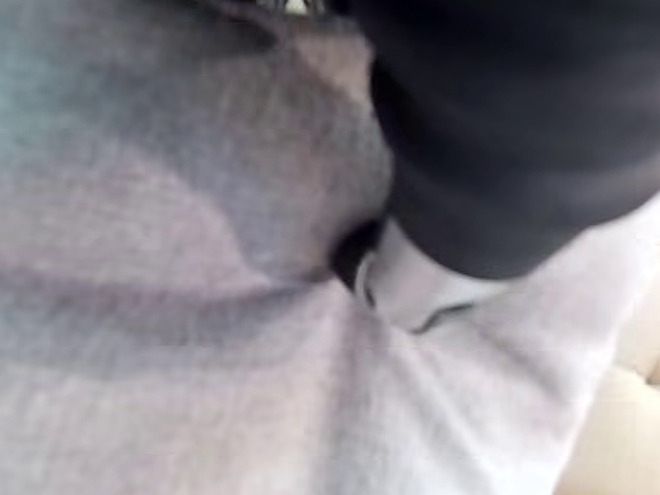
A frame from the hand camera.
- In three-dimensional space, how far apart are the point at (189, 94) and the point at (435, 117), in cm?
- 5.7 cm.
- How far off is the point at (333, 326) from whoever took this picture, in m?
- 0.116 m.
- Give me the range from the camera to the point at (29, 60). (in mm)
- 94 mm.
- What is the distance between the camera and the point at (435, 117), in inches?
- 2.5 in.
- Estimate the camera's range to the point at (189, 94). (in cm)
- 9.9 cm.
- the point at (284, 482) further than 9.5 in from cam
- No.
